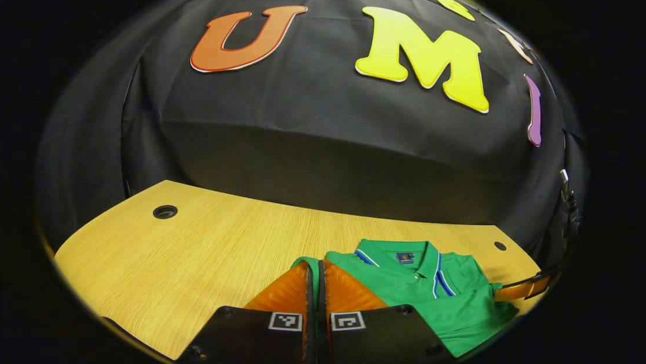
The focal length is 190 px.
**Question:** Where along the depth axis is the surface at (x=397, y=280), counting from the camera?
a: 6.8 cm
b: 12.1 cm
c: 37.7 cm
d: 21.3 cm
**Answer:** d

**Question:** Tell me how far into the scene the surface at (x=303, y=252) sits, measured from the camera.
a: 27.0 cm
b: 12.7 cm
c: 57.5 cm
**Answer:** a

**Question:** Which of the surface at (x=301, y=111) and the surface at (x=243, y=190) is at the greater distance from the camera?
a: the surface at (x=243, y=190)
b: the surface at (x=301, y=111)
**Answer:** a

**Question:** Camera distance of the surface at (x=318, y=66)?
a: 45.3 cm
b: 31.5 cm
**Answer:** b

